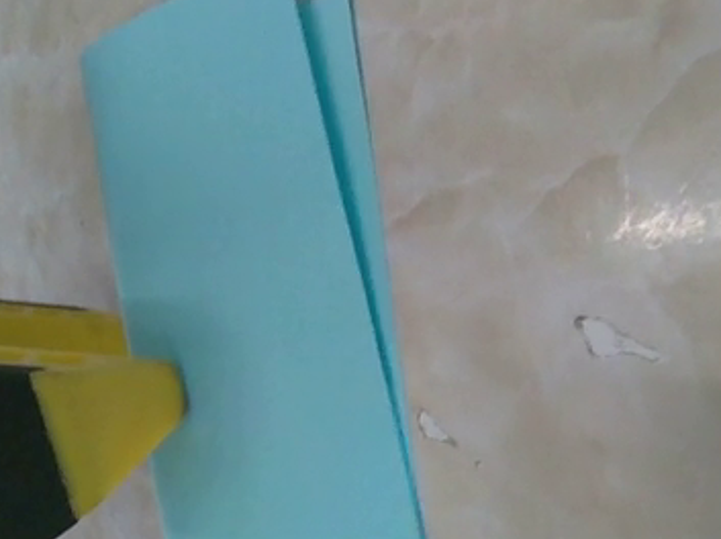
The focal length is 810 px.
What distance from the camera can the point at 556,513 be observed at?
14.8 centimetres

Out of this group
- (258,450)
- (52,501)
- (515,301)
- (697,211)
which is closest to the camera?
(697,211)

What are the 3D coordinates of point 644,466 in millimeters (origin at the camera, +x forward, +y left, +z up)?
(130, -48, -33)

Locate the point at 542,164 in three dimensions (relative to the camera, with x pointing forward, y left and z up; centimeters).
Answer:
(14.0, -3.2, 1.9)

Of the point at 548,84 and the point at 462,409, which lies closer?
the point at 548,84

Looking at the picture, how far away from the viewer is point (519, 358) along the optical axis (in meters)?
0.15

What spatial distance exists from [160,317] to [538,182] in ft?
0.40

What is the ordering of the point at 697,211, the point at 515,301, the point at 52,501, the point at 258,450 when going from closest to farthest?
the point at 697,211, the point at 515,301, the point at 52,501, the point at 258,450

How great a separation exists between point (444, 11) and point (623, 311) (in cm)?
6.7

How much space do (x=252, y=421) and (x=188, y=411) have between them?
0.075 ft

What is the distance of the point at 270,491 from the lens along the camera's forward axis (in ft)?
0.68

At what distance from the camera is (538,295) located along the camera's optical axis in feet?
0.47

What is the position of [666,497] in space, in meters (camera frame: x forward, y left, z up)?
(0.128, -0.051, -0.038)

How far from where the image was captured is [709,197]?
0.12 metres

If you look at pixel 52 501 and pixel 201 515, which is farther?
pixel 201 515

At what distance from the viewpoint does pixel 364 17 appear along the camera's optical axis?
17.3 centimetres

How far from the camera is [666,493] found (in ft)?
0.42

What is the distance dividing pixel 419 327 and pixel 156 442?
76 mm

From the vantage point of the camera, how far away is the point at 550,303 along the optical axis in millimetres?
142

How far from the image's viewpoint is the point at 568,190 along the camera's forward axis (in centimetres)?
13.6

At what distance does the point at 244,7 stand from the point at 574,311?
0.11 metres

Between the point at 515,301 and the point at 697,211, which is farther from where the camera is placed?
the point at 515,301

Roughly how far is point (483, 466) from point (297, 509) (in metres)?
0.06
